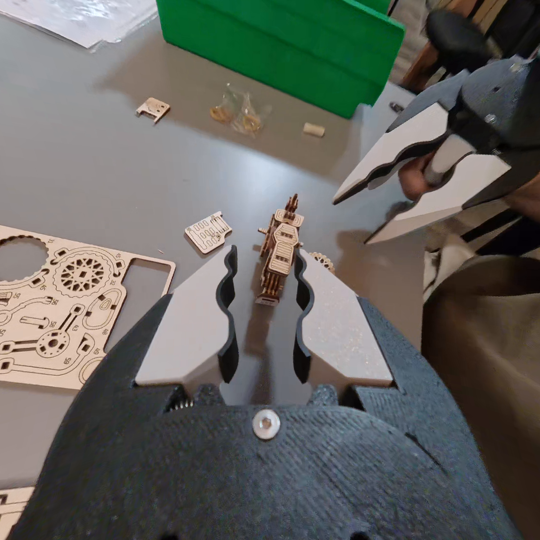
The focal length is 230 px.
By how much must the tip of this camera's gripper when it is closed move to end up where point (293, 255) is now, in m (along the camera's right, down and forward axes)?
(0.016, 0.004, 0.003)

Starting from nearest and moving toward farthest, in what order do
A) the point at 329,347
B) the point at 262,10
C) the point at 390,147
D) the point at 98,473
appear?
the point at 98,473 → the point at 329,347 → the point at 390,147 → the point at 262,10

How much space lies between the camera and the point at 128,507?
0.129 feet

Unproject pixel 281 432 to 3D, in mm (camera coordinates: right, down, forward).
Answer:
(2, 36, 49)

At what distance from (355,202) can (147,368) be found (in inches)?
10.13

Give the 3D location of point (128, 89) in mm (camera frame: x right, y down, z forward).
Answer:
(-150, -192, 240)

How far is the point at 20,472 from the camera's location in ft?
0.374

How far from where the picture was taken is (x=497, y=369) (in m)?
0.176

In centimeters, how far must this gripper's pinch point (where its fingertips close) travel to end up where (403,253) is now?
16.9

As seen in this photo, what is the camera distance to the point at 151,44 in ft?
0.921

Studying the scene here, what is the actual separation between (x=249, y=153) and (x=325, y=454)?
262 mm

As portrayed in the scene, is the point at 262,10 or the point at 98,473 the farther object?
the point at 262,10

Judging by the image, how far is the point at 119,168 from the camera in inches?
7.83

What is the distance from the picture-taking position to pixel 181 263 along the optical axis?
17.8 cm

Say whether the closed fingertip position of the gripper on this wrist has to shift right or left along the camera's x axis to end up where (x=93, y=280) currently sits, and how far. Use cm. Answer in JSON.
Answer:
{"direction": "left", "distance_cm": 12.1}

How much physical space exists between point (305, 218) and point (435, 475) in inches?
8.18

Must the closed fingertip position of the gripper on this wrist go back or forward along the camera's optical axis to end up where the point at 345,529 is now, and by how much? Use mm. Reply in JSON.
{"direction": "back", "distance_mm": 115}

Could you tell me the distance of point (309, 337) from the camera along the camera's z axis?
0.075 meters

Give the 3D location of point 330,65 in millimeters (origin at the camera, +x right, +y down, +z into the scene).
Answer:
(73, -245, 272)

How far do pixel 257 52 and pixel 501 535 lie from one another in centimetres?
39.7

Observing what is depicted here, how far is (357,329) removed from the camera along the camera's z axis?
78 millimetres

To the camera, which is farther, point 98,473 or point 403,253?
point 403,253

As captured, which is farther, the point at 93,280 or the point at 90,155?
the point at 90,155

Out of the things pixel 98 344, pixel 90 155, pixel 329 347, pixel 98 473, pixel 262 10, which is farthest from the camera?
pixel 262 10

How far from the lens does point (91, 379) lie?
63 mm

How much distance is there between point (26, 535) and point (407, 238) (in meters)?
0.303

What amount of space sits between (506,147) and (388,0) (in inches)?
14.33
